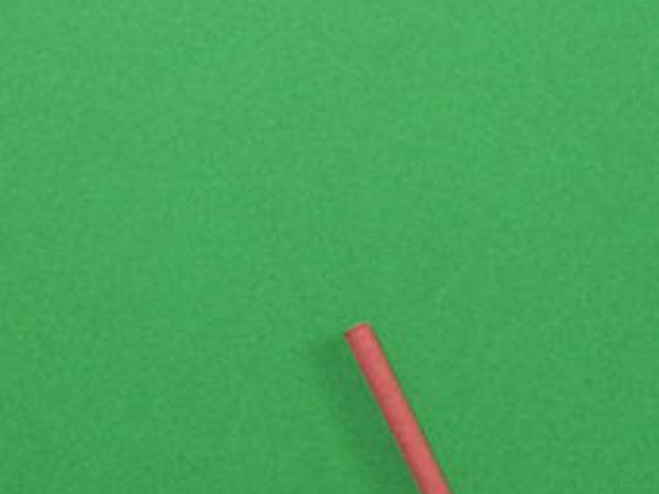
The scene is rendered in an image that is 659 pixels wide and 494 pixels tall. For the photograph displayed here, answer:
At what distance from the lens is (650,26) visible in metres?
0.110

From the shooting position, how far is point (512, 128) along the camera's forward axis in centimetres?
11.4

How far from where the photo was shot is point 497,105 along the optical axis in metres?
0.114

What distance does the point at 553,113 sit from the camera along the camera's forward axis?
0.113 metres

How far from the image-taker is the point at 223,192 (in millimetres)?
120
